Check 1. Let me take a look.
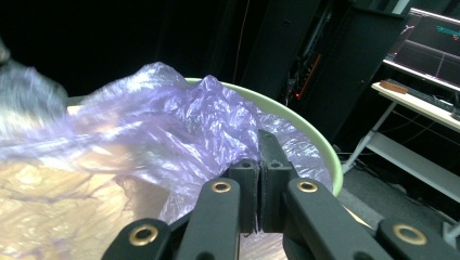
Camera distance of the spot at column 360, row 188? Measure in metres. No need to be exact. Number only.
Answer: 1.7
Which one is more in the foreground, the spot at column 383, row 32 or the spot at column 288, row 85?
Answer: spot at column 383, row 32
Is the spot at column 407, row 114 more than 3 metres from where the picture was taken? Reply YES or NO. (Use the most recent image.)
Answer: NO
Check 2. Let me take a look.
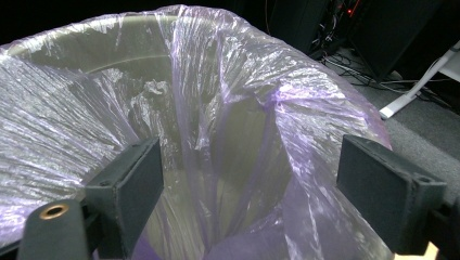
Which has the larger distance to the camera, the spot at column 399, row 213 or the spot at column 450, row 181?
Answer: spot at column 450, row 181
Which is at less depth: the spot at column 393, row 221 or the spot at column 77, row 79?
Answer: spot at column 393, row 221
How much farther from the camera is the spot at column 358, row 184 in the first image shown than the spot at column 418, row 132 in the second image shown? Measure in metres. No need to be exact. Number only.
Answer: 0.4
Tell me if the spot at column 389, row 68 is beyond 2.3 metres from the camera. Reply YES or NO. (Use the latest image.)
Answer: NO
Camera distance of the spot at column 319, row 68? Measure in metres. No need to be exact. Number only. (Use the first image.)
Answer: 2.0
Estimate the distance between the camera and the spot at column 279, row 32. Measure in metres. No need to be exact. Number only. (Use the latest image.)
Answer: 1.6
